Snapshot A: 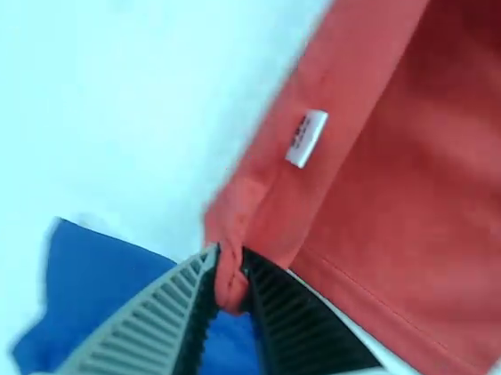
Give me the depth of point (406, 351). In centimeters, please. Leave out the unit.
19.5
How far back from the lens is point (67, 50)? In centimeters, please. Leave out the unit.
25.2
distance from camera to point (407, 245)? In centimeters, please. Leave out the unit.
19.0
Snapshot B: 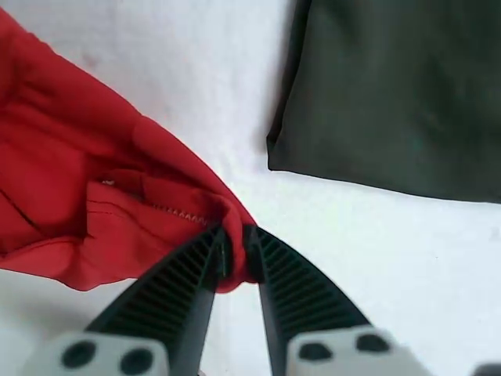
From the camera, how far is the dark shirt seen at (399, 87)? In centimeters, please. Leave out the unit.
17.1
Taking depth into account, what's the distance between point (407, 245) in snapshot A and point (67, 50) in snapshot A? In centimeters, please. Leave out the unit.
22.9
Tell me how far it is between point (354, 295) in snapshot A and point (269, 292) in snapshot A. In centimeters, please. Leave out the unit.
10.0
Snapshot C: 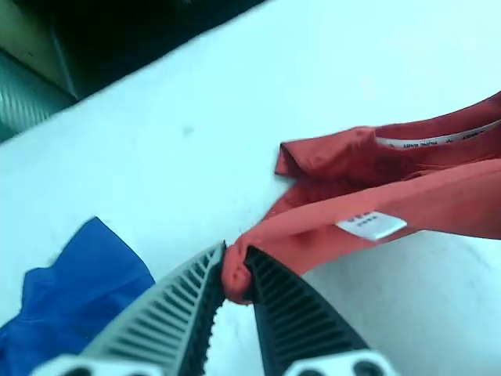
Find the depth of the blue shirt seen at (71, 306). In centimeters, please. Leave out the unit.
34.2
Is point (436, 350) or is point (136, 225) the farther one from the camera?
point (136, 225)
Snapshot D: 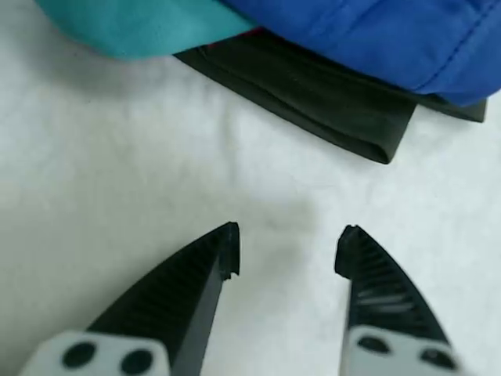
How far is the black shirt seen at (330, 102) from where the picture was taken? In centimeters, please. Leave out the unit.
16.7
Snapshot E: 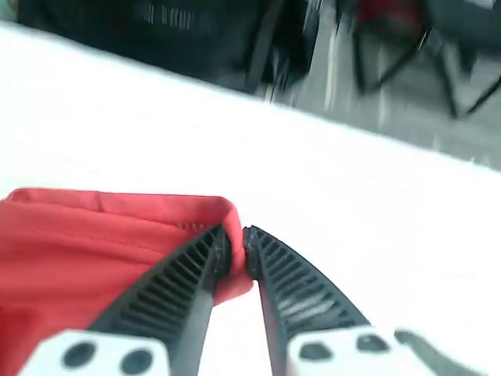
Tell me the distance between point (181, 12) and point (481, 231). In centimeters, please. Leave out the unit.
55.4
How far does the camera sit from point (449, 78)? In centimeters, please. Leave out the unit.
166.5
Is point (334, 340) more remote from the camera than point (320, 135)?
Nope.
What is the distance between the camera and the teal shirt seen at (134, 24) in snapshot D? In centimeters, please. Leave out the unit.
13.2
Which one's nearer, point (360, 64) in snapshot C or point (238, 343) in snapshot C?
point (238, 343) in snapshot C
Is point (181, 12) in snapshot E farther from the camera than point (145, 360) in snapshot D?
Yep.
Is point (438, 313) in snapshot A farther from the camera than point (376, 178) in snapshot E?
Nope.
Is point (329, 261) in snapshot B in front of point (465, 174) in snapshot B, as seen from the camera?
Nope.
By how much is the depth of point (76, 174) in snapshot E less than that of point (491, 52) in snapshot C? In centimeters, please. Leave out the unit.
6.8
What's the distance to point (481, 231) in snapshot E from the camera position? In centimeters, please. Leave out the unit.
38.5
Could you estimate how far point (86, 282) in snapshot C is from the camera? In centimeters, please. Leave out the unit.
35.6
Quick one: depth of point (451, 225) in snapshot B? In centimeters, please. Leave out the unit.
21.4
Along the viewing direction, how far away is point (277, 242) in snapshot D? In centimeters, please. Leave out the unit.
15.7
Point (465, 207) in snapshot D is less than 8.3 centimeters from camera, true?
Nope.
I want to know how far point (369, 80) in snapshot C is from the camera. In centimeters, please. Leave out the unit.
38.9
